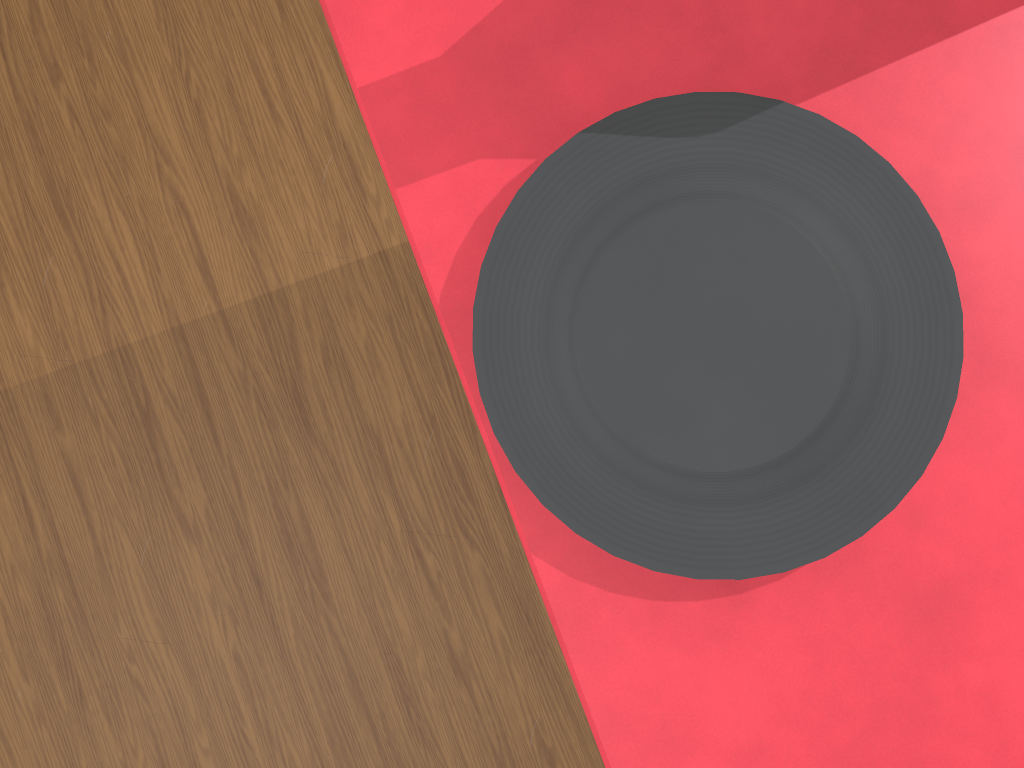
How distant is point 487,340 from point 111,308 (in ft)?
3.07

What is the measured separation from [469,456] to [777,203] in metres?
0.84

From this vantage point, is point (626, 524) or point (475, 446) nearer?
point (626, 524)

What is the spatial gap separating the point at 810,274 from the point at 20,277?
103.6 cm

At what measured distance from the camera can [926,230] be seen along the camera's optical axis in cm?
49.0

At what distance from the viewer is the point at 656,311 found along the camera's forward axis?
1.630ft

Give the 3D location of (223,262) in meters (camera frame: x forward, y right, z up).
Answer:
(1.334, -0.293, 0.123)

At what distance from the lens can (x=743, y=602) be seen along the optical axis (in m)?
0.49

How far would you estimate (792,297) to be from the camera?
1.632 feet

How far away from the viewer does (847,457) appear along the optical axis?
48.6 centimetres

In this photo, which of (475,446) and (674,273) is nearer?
(674,273)

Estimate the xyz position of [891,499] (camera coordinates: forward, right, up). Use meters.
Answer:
(0.481, 0.139, -0.042)

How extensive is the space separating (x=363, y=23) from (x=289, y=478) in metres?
0.85

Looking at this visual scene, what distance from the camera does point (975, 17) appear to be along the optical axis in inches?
20.14

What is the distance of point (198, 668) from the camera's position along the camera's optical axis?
129.9 cm

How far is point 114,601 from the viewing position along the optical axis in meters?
1.30

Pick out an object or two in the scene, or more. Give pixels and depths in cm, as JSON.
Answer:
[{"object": "plate", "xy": [718, 335], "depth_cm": 49.6}]

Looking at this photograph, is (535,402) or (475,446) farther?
(475,446)
